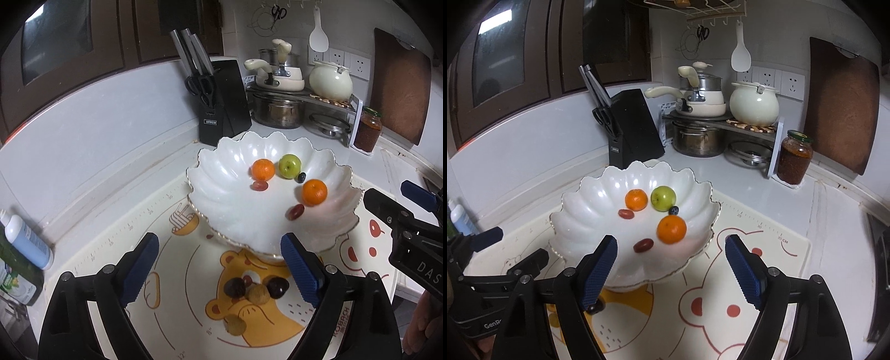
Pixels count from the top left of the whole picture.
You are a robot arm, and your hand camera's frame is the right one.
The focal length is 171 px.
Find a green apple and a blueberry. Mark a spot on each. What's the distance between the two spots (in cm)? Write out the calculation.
Green apple: pixel (663, 198), depth ~ 31.3 cm
Blueberry: pixel (674, 210), depth ~ 31.3 cm
Gap across the image ~ 3.1 cm
Depth gap = 31.3 - 31.3 = 0.0 cm
Distance = sqrt(gap across the image**2 + depth gap**2) = sqrt(3.1**2 + 0.0**2) = 3.1 cm
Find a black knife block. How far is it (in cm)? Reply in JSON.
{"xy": [635, 133], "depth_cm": 44.4}
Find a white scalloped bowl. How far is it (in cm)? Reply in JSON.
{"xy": [585, 216], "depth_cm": 30.8}
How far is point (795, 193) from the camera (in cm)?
38.3
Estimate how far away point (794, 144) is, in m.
0.358
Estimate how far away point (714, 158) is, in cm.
55.4
